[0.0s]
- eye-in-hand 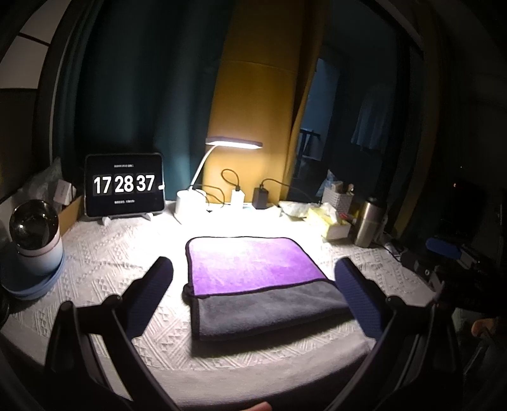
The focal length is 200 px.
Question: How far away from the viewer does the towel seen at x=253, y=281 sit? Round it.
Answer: About 37 cm.

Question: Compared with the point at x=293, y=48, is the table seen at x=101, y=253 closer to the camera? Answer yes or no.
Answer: Yes.

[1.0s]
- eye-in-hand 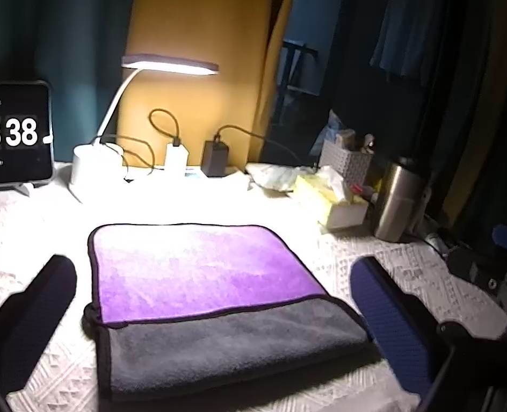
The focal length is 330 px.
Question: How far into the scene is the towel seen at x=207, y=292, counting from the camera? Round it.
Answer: About 40 cm.

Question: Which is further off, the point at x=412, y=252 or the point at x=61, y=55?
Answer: The point at x=412, y=252.

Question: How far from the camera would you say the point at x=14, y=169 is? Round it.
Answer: About 44 cm.

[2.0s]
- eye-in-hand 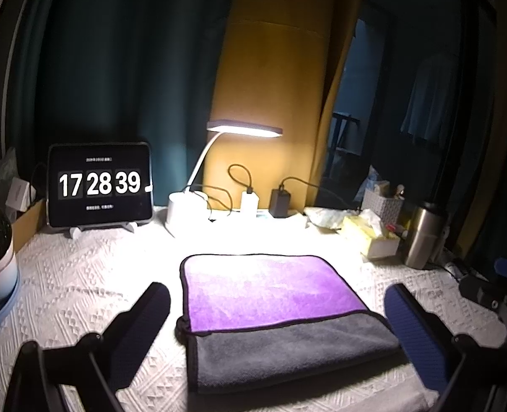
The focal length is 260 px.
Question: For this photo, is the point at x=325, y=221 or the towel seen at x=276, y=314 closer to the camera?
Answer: The towel seen at x=276, y=314.

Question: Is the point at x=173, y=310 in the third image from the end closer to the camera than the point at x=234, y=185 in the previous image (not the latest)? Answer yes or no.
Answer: Yes.

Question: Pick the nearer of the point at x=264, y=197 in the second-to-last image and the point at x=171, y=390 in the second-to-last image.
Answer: The point at x=171, y=390 in the second-to-last image.

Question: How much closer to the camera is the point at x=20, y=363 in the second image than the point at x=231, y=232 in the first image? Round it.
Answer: 47 cm.

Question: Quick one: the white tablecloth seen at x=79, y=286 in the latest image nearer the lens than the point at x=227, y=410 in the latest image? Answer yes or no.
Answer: No.

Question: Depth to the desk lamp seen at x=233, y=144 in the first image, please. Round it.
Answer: About 42 cm.

